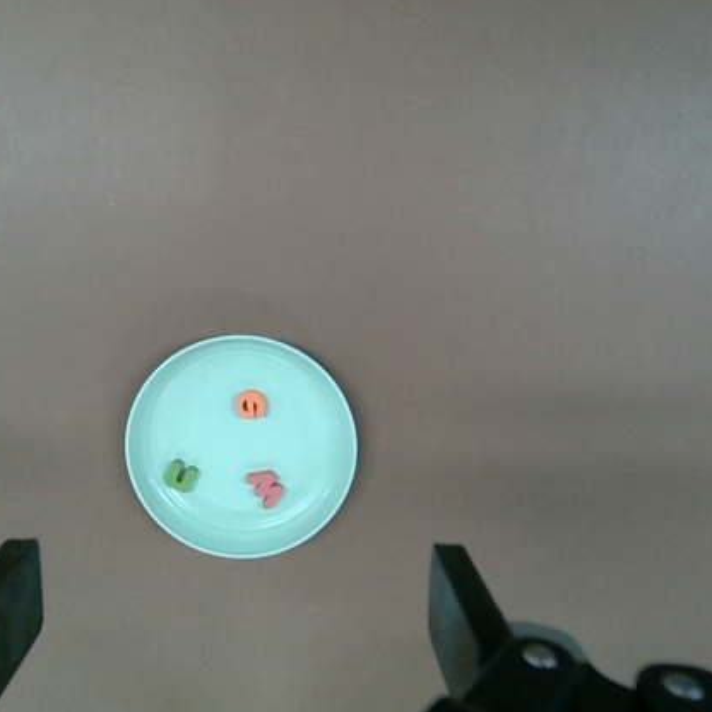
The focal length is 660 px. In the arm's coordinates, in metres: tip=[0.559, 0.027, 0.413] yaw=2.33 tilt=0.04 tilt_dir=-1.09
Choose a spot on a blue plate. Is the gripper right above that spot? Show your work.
Blue plate: pixel (195, 444)
Where the gripper would land: (288, 336)
Error right in the image ~ -0.083 m
Error up in the image ~ -0.095 m
Image right, in the arm's axes = (cos(yaw), sin(yaw)) = (cos(2.33), sin(2.33)) = (-0.688, 0.725)
Image up, in the arm's axes = (-sin(yaw), cos(yaw)) = (-0.725, -0.688)
Move = error right * image right + error up * image up = -0.083 * (-0.688, 0.725) + (-0.095) * (-0.725, -0.688) = (0.126, 0.005) m
New position = tip + move = (0.559, 0.027) + (0.126, 0.005) = (0.685, 0.032) m
Distance to move = sqrt(0.126**2 + 0.005**2) = 0.126 m
Lined up (within 0.02 m)? 0.126 >= 0.02, so no
